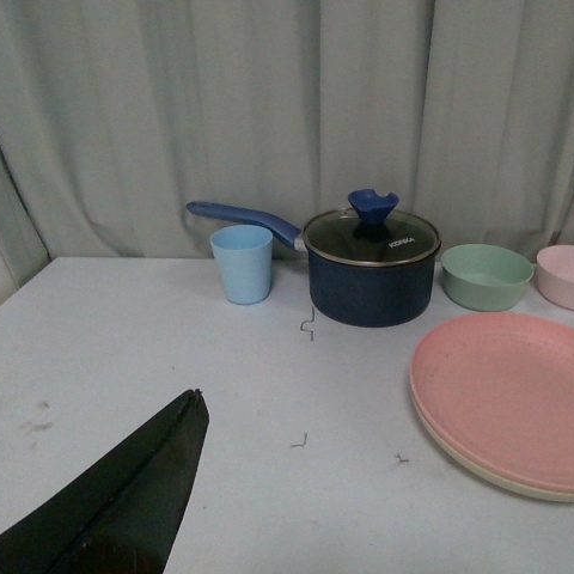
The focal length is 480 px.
From the fingertips, the distance to the pink plate at 527,394 comes to 41 cm.
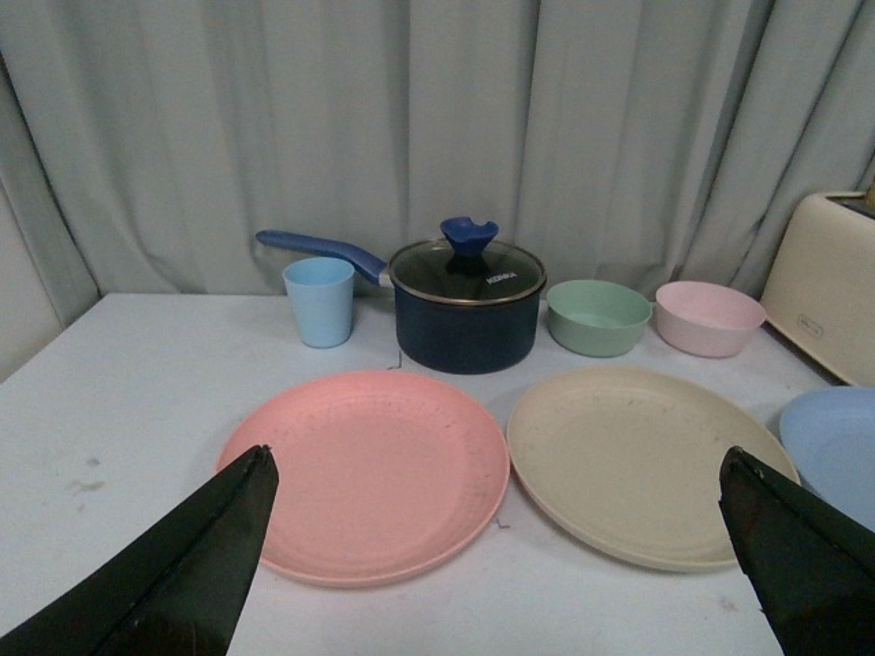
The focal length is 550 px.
From the fingertips, the distance to the pink plate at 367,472 comes to 36 cm.
